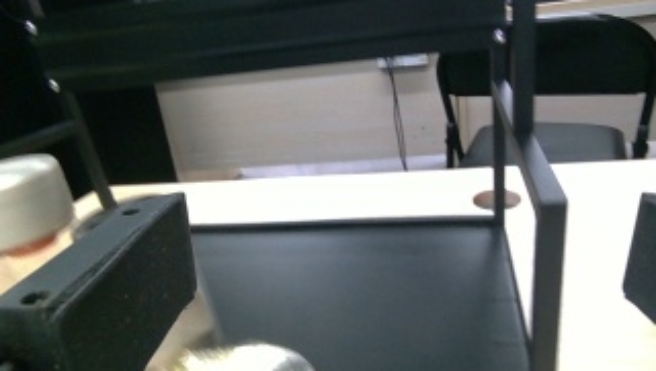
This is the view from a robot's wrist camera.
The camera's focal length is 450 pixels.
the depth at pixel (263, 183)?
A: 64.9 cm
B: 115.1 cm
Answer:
A
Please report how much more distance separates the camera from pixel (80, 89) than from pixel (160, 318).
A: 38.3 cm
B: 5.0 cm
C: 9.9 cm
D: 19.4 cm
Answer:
A
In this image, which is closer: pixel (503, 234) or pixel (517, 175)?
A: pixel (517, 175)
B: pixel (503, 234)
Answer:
B
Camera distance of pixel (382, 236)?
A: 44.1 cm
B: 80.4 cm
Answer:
A
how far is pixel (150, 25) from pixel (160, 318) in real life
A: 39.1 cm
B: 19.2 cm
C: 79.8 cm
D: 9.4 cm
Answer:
A
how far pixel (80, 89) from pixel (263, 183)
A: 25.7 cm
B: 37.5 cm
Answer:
A
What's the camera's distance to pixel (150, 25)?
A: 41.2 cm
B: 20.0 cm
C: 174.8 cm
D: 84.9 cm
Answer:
A
